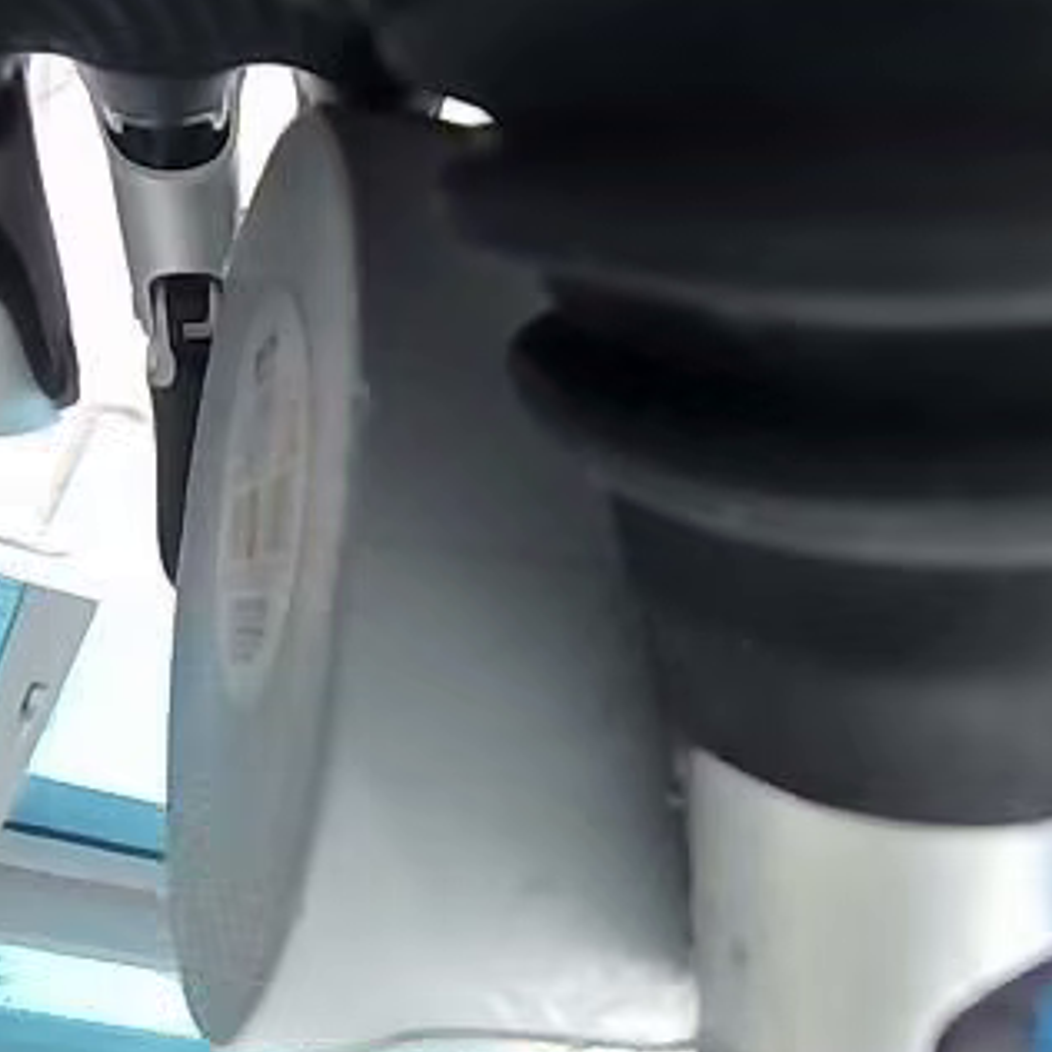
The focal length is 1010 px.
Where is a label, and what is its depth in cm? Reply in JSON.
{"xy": [271, 407], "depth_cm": 9.5}
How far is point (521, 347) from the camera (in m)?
0.065
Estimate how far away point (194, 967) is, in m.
0.096
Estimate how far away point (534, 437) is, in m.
0.072
